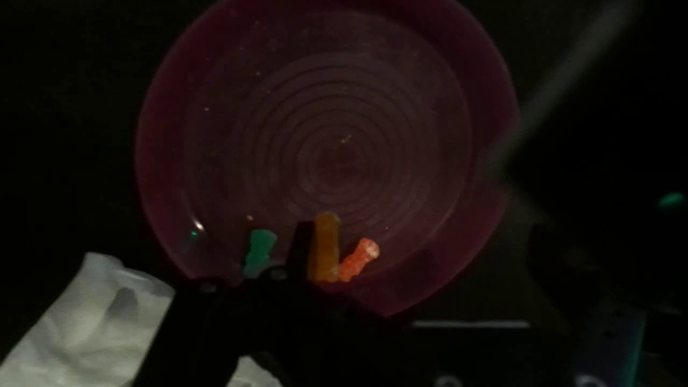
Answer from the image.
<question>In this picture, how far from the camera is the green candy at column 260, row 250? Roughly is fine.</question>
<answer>In this image, the depth of the green candy at column 260, row 250 is roughly 217 mm.</answer>
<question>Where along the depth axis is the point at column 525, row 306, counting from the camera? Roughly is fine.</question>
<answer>In camera coordinates, the point at column 525, row 306 has a depth of 276 mm.</answer>
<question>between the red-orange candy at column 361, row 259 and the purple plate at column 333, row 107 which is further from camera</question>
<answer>Of the red-orange candy at column 361, row 259 and the purple plate at column 333, row 107, the more distant from the viewpoint is the red-orange candy.</answer>
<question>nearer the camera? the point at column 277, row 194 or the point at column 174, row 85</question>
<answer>Comparing how far the point at column 277, row 194 and the point at column 174, row 85 are from the camera, the nearer is the point at column 174, row 85.</answer>
